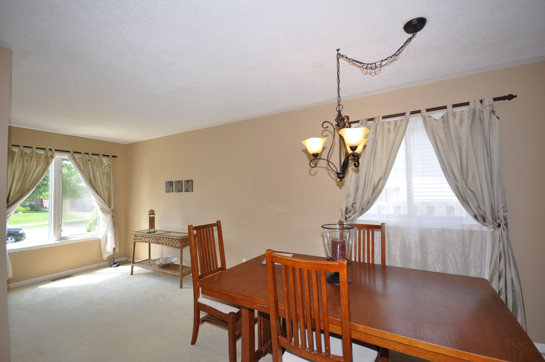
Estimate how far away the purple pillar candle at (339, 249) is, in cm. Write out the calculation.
Edges: (336, 238), (337, 261)
Physical size ≈ 16.1 cm
Size in pixels = √((337 - 336)² + (261 - 238)²) = 23 px
Focal length ≈ 250 px
Distance = focal length × physical size / size in pixels = 250 × 16.1 / 23 = 175.0 cm
